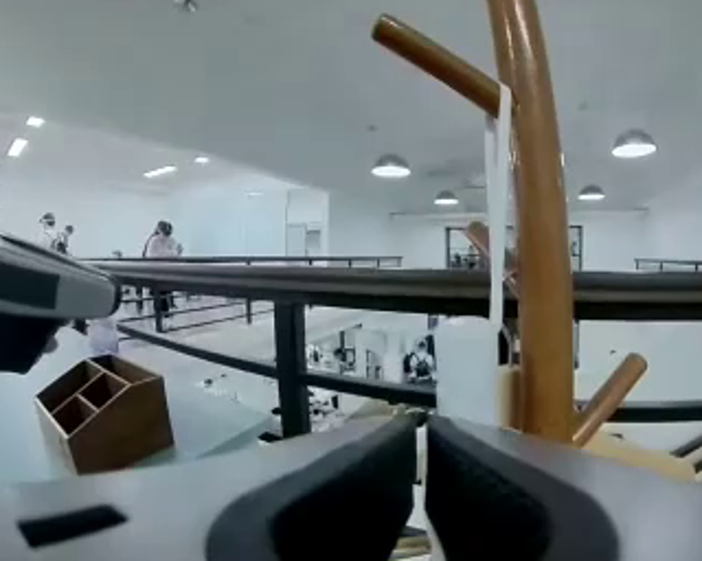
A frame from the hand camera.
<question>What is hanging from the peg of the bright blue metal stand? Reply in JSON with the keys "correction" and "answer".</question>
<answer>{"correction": "The stand is brown and looks wooden, not bright blue metal.", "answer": "a white strap"}</answer>
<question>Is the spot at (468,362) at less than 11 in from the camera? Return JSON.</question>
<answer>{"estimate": true}</answer>
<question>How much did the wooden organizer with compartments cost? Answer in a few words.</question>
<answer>Can't tell from the photo</answer>
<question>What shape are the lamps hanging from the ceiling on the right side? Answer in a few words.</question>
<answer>Dome-shaped</answer>
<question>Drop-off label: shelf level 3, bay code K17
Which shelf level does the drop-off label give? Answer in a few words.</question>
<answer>Shelf level 3</answer>
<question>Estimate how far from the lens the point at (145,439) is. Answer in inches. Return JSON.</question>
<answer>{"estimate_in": 18.2}</answer>
